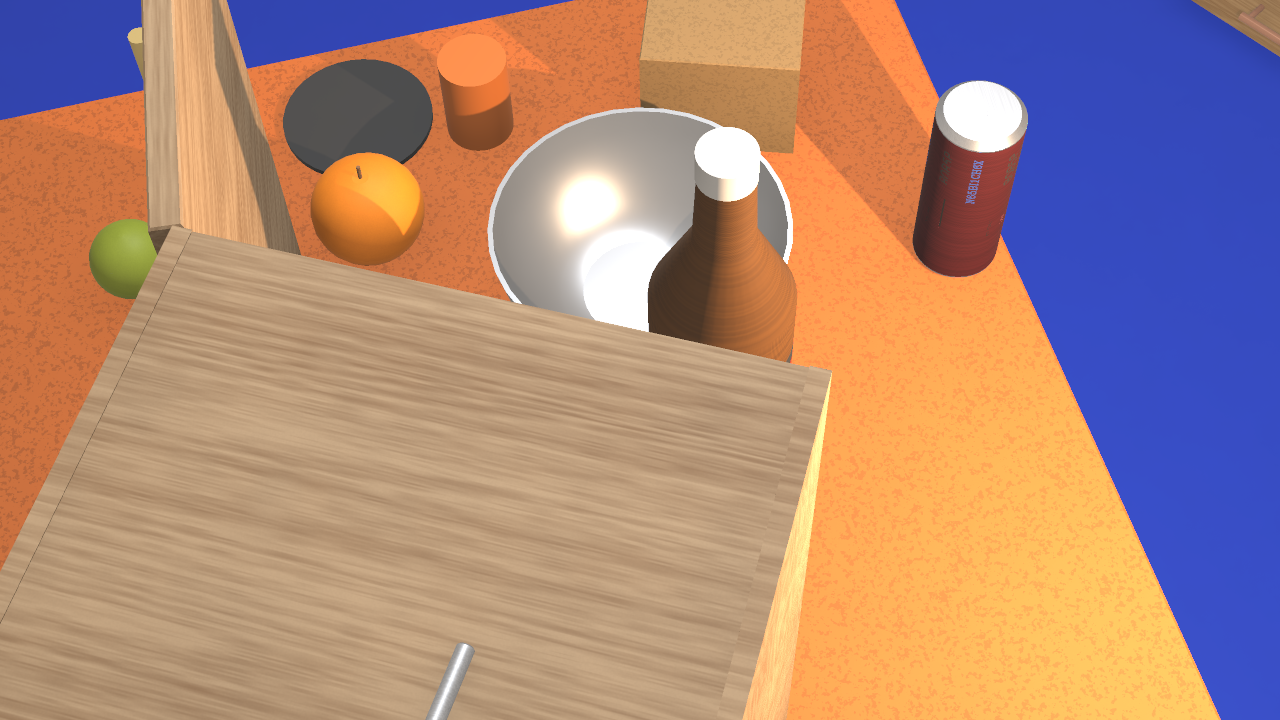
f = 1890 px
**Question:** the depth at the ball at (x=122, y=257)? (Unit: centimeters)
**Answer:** 114.9 cm

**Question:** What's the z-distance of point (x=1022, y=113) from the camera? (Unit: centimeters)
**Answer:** 108.4 cm

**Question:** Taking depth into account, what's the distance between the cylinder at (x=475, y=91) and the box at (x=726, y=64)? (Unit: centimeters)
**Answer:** 16.0 cm

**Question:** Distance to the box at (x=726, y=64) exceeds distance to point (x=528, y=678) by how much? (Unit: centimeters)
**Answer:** 53.1 cm

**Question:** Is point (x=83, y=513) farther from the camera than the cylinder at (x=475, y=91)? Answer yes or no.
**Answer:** No

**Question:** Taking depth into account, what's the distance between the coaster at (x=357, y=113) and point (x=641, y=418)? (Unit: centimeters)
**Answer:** 62.4 cm

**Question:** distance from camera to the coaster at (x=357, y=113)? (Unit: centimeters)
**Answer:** 126.0 cm

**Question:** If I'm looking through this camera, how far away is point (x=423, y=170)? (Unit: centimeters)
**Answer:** 123.9 cm

